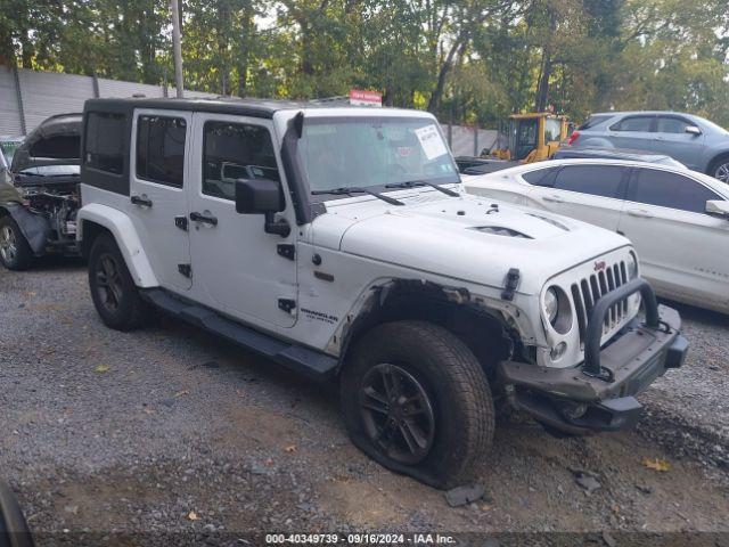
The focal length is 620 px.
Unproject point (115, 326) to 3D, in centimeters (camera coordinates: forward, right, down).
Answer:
(532, -215, 46)

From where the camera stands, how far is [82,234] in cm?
543

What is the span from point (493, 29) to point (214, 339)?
2253cm

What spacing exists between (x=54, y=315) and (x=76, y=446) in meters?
2.74

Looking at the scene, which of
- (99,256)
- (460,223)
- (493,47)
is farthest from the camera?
(493,47)

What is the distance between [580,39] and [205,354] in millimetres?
25029

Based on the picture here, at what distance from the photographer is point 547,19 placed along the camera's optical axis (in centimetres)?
2520

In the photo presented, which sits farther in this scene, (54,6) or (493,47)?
(493,47)

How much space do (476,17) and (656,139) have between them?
13.7 meters

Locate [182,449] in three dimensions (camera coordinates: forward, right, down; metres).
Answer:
(3.52, -1.04, 1.00)

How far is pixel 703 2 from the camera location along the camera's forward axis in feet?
90.2

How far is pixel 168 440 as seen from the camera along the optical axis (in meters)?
3.61

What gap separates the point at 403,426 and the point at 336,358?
58cm

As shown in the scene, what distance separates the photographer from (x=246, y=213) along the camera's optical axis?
3.57 m

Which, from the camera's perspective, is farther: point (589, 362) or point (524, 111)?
point (524, 111)

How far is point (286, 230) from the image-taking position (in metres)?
3.62

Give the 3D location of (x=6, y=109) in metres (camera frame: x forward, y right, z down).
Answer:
(14.69, -8.52, -3.89)

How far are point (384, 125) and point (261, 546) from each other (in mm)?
2702

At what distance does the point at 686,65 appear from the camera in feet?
98.8

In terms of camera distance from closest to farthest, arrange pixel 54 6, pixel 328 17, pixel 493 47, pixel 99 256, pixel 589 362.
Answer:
pixel 589 362 < pixel 99 256 < pixel 54 6 < pixel 328 17 < pixel 493 47

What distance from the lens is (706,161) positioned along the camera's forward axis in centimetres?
1123

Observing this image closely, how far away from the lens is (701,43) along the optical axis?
29.6 metres

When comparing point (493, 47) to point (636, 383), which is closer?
point (636, 383)
